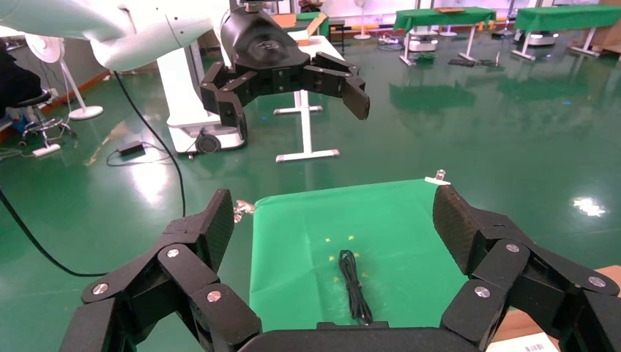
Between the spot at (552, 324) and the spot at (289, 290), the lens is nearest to the spot at (552, 324).
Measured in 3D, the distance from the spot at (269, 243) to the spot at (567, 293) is 73.2 cm.
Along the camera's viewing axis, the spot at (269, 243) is 78.6 cm out.
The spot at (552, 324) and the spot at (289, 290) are 62.5 cm apart.
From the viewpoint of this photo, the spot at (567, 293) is 8.8 cm away.
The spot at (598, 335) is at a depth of 7.6 cm.
